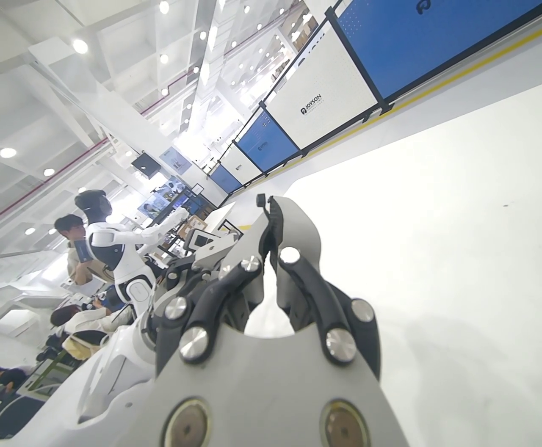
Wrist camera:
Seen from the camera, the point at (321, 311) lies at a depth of 66 millimetres.
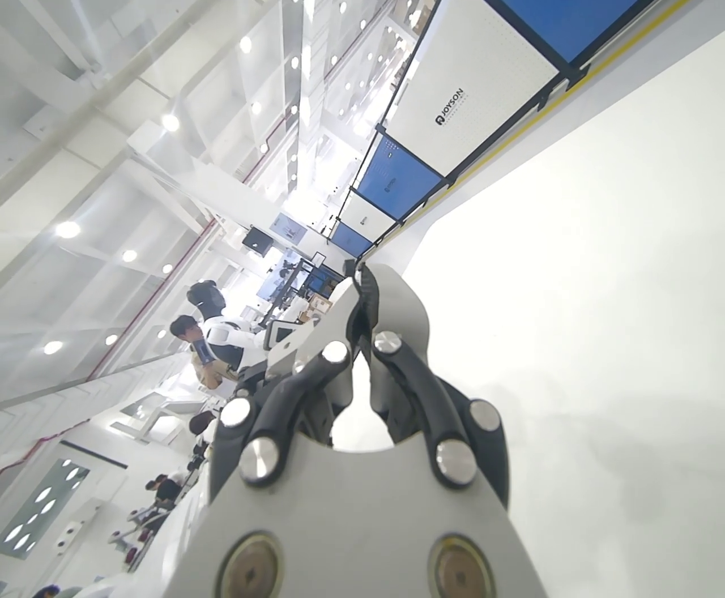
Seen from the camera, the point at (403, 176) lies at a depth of 3145 millimetres.
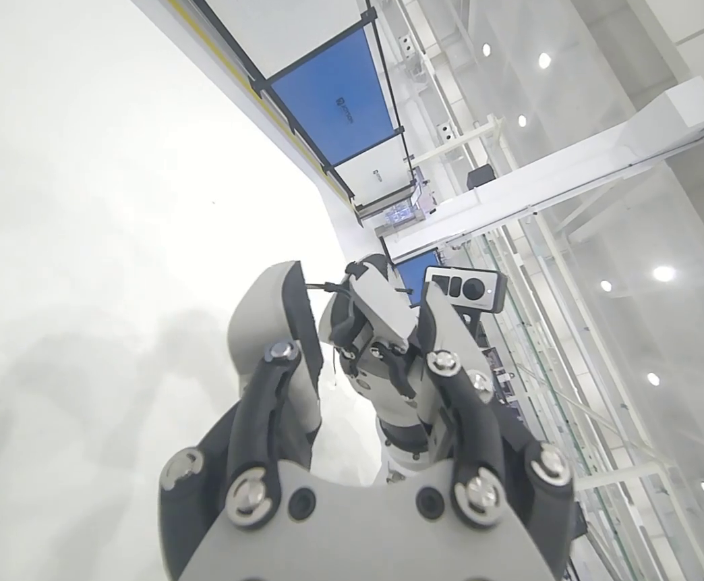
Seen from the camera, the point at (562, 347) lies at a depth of 4635 millimetres.
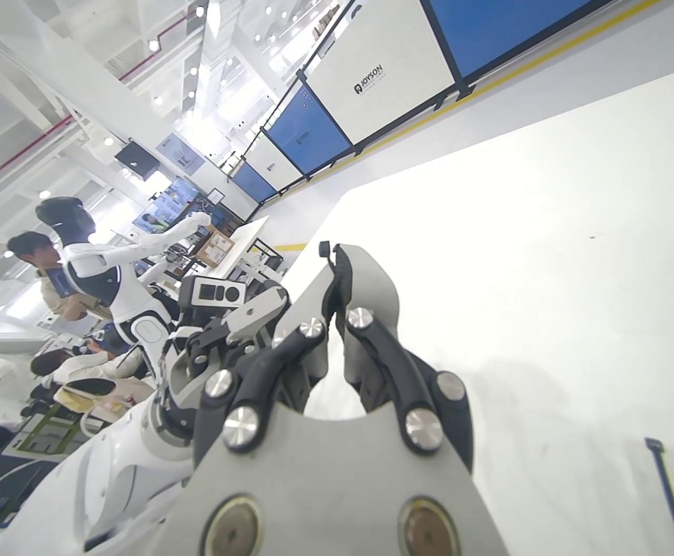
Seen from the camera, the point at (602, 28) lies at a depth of 1437 millimetres.
